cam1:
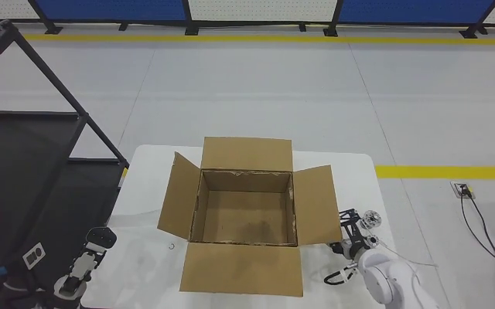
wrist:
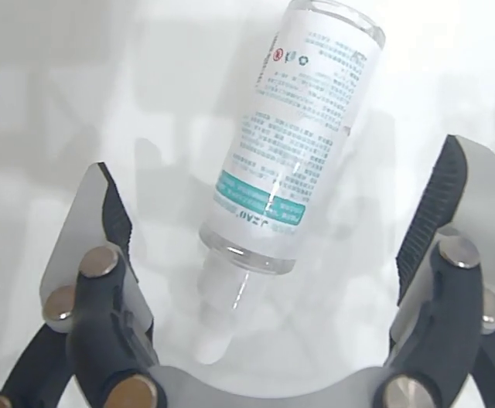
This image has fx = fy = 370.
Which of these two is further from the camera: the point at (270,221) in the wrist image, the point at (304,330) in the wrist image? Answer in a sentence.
Of the point at (270,221) in the wrist image and the point at (304,330) in the wrist image, the one sitting further away is the point at (304,330) in the wrist image.

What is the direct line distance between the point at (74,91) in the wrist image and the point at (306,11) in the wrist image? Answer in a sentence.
A straight line from the point at (74,91) in the wrist image to the point at (306,11) in the wrist image would be 109 mm long.

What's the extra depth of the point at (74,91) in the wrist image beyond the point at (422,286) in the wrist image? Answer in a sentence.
Taking the point at (422,286) in the wrist image as the reference, the point at (74,91) in the wrist image is farther away by 90 mm.

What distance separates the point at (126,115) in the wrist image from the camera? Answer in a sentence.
Seen from the camera, the point at (126,115) in the wrist image lies at a depth of 168 mm.

